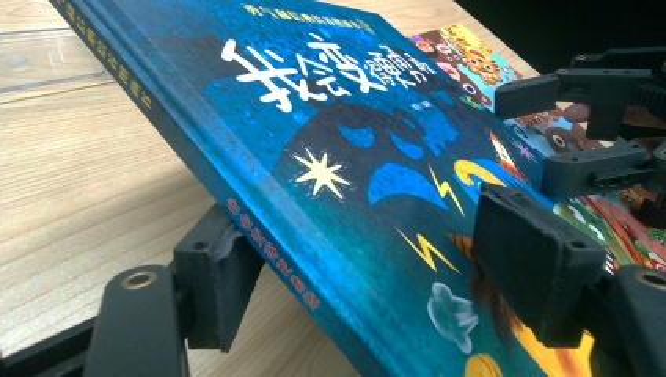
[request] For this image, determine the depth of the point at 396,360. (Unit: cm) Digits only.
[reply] 6.0
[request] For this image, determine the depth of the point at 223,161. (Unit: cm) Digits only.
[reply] 7.0
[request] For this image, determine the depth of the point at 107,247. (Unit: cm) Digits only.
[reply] 15.9
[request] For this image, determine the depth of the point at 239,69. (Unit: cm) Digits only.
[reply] 9.3
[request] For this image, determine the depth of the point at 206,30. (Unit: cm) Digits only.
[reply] 9.7
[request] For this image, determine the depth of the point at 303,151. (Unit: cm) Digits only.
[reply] 8.4
